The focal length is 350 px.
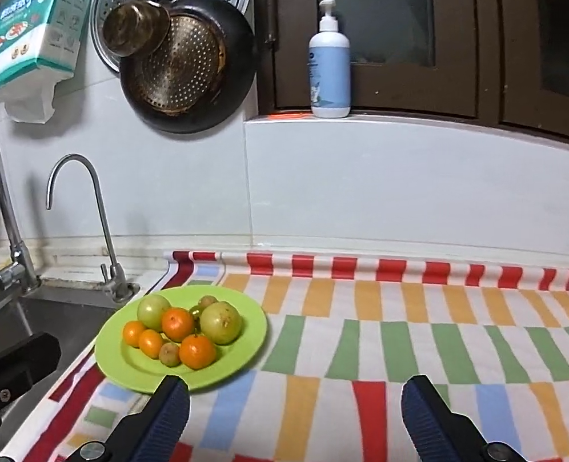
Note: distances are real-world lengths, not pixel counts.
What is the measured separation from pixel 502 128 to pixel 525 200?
5.01 inches

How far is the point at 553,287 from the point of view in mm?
471

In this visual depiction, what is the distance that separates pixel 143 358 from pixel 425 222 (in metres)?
0.442

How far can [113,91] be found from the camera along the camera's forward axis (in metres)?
0.524

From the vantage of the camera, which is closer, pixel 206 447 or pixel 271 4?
pixel 206 447

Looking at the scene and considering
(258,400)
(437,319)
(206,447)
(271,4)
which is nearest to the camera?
(206,447)

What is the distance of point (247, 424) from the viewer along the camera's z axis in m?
0.287

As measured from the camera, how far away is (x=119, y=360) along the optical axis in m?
0.357

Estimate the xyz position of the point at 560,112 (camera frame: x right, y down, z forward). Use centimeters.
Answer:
(47.4, -23.1, 45.4)

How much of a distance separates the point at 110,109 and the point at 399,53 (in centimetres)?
48.6

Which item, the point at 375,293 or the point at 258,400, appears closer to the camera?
the point at 258,400

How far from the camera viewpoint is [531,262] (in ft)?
1.592

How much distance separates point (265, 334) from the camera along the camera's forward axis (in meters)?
0.390

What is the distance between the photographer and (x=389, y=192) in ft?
1.674

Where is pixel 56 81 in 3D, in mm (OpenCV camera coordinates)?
(-390, -274, 479)

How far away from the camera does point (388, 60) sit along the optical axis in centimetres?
50.9

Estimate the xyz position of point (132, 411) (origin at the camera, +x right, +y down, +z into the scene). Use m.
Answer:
(-0.156, 0.175, 0.295)

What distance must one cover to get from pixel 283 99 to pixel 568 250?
0.558m

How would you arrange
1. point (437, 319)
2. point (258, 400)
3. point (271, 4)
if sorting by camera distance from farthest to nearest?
point (271, 4)
point (437, 319)
point (258, 400)

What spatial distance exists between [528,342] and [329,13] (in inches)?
21.05

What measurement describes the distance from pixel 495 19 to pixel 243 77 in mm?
426

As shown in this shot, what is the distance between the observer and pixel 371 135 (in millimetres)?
485

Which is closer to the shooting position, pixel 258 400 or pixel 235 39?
pixel 258 400
